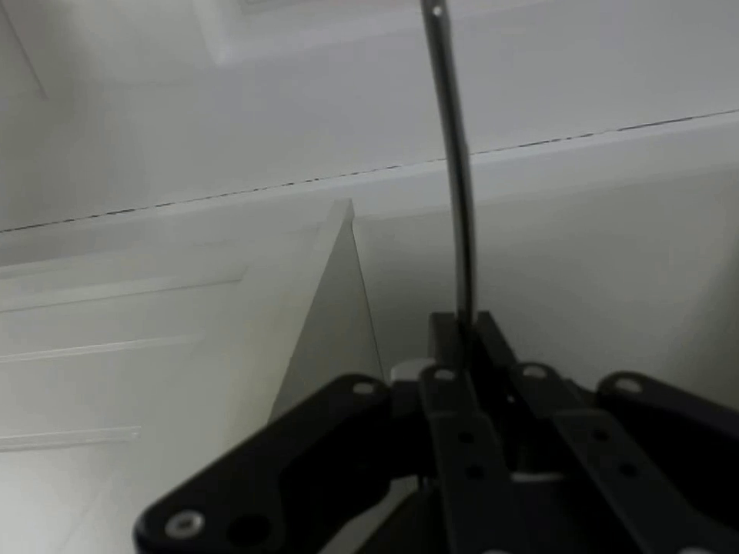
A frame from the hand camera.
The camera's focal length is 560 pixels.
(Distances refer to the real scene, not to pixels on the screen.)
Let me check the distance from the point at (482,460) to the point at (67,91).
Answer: 51.5 cm.
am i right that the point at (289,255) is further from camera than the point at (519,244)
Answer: No.
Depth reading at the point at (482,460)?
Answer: 9.1 cm.
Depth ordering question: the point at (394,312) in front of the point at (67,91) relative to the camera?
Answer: Yes.
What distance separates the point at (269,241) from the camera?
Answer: 32.8 cm.
